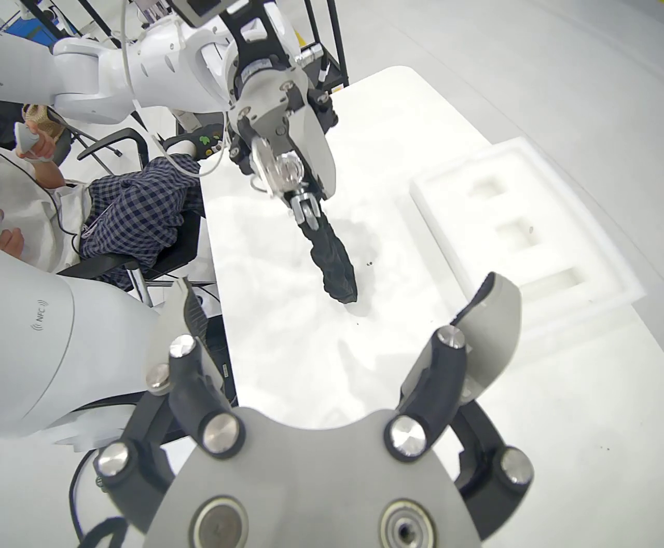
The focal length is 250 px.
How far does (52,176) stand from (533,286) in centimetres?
116.9

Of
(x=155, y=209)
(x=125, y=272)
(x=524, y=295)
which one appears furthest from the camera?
(x=125, y=272)

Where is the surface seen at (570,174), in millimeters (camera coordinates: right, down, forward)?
(1080, -391, 983)

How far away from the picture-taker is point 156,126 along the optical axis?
194.4 centimetres

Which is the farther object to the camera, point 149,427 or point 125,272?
point 125,272

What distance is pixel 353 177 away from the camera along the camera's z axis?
1.688 feet

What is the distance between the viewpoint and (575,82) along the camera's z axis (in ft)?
3.723

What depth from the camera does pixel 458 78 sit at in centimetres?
134.9

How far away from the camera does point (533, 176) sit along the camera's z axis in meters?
0.386

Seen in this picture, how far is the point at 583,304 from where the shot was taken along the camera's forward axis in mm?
307

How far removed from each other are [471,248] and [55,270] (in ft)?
3.236

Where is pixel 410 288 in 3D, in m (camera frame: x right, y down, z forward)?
(0.144, 0.042, 0.406)

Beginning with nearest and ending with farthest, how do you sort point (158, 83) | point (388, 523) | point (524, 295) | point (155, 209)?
point (388, 523), point (158, 83), point (524, 295), point (155, 209)

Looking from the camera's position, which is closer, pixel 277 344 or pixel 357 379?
pixel 357 379

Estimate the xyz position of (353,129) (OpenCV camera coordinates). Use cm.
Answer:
(7.0, -31.0, 56.3)

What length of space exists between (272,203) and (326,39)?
197.4cm

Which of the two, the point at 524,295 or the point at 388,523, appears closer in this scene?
the point at 388,523

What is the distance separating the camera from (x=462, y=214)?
15.64 inches

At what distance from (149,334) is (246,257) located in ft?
0.711

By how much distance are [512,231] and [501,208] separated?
42 millimetres

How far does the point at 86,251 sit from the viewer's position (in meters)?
0.630

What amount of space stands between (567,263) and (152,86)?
62.4 cm

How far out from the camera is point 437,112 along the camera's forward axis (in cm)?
52.3
